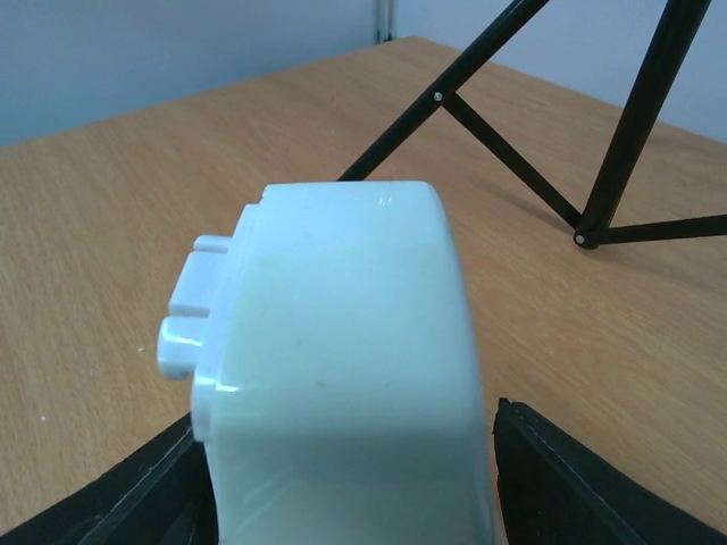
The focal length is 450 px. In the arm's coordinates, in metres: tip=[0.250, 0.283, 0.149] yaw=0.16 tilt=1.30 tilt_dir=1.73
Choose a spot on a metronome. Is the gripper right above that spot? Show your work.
Metronome: pixel (342, 363)
Where the gripper would land: (363, 427)
Gap right in the picture ≈ -0.003 m
Gap up in the picture ≈ -0.009 m (measured parallel to the ground, though from here the point appears above the landing spot)
Picture right, in the arm's axes = (cos(yaw), sin(yaw)) = (cos(0.16), sin(0.16)) = (0.987, 0.159)
Picture up, in the arm's axes = (-sin(yaw), cos(yaw)) = (-0.159, 0.987)
Move = gap right × picture right + gap up × picture up = -0.003 × (0.987, 0.159) + (-0.009) × (-0.159, 0.987) = (-0.002, -0.009) m
Target = tip + move = (0.250, 0.283) + (-0.002, -0.009) = (0.248, 0.274) m
Length of the move = √((-0.002)² + (-0.009)²) = 0.009 m
Lined up (within 0.02 m)? 0.009 < 0.02, so yes
